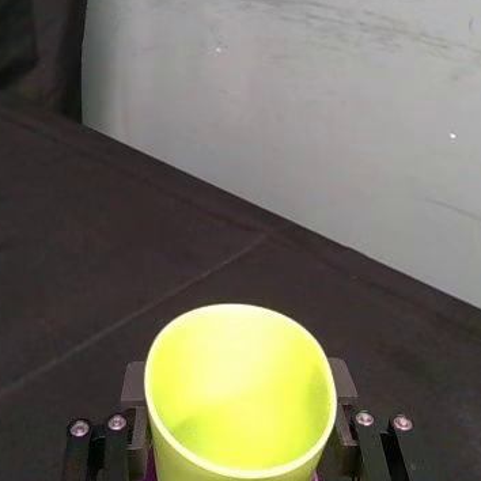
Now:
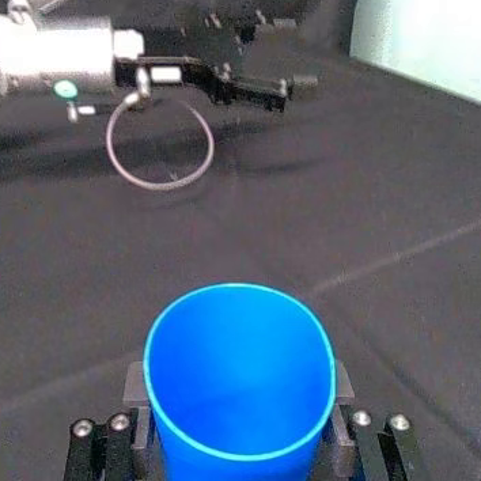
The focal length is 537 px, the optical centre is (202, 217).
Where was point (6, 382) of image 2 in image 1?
out of view
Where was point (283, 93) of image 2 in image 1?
out of view
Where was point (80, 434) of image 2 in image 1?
on the gripper
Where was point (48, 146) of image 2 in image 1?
out of view
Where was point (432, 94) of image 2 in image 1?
[131, 160]
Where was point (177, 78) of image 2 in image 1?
out of view
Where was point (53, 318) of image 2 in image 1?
out of view
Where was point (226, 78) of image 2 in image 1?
out of view
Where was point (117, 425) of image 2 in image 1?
on the gripper
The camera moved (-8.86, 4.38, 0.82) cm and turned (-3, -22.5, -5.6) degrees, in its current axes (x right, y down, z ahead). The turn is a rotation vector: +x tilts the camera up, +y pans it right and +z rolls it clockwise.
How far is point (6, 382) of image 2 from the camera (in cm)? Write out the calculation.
Match in image 1: out of view, so can't triangulate
Estimated depth ≈ 27.6 cm
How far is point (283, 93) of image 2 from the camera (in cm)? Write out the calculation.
Match in image 1: out of view, so can't triangulate
Estimated depth ≈ 38.2 cm
